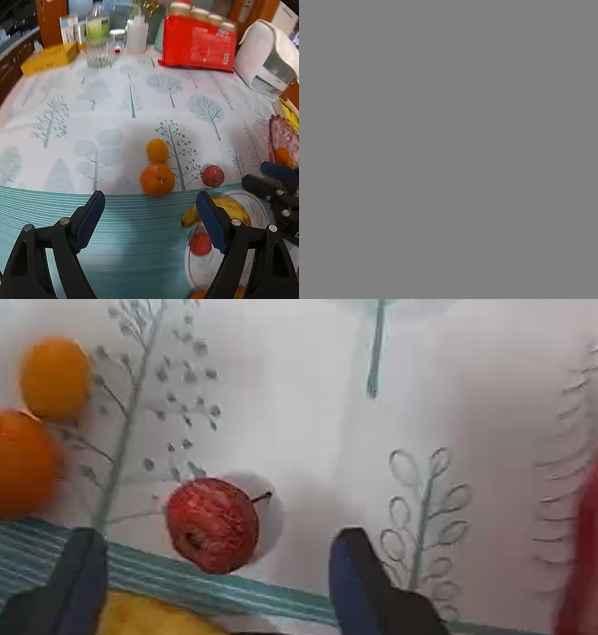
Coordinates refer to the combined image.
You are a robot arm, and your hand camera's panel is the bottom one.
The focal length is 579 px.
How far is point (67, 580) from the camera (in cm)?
9.8
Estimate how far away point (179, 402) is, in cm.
25.1
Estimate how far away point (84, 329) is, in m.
0.273
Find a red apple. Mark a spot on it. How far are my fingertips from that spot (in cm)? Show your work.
Where the fingertips would meet: at (222, 549), depth ≈ 12.9 cm
Red apple: at (214, 526), depth ≈ 19.6 cm
Forward = object depth − fingertip depth = 19.6 − 12.9 = 6.7 cm
Right of the fingertips ≈ -0.2 cm
Down from the fingertips ≈ 1.0 cm
Straight-line distance = √(forward² + right² + down²) = √(6.7² + (-0.2)² + 1.0²) = 6.8 cm
